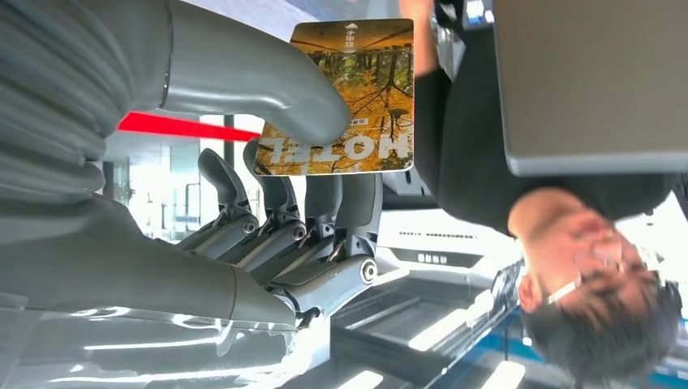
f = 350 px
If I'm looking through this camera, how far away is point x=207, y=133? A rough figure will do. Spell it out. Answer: seventy-nine centimetres
